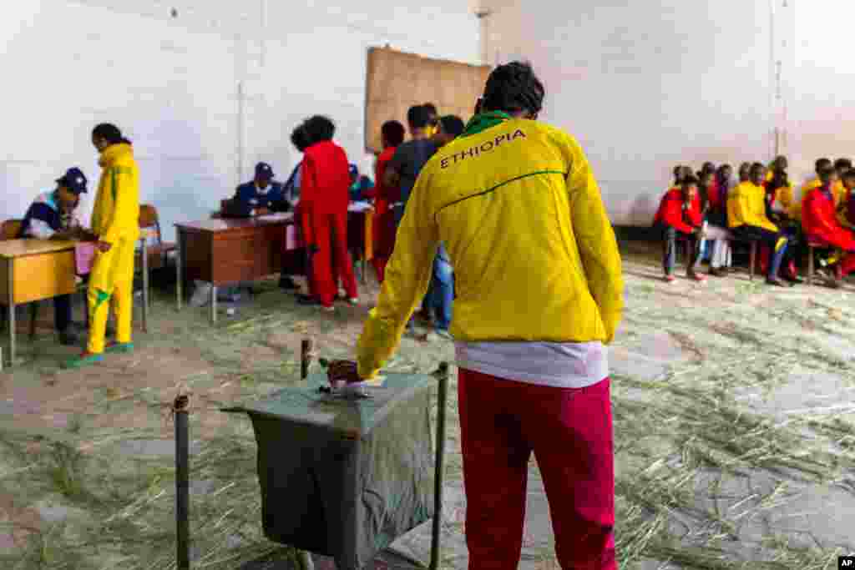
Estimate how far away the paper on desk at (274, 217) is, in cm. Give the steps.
Edges: (255, 218), (292, 217)
Actual size: about 30.9 cm
Apparent size = sqrt((292 - 255)^2 + (218 - 217)^2) = 37 px
Focal length: about 800 px
Depth = focal length * actual size / apparent size = 800 * 30.9 / 37 = 668.1 cm
